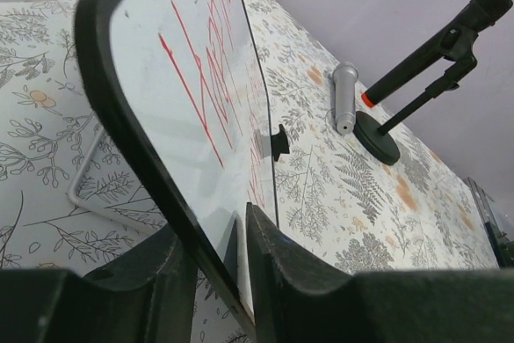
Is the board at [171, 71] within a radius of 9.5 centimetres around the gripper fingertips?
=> yes
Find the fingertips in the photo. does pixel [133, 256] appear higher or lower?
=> lower
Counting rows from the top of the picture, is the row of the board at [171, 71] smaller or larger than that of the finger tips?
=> smaller
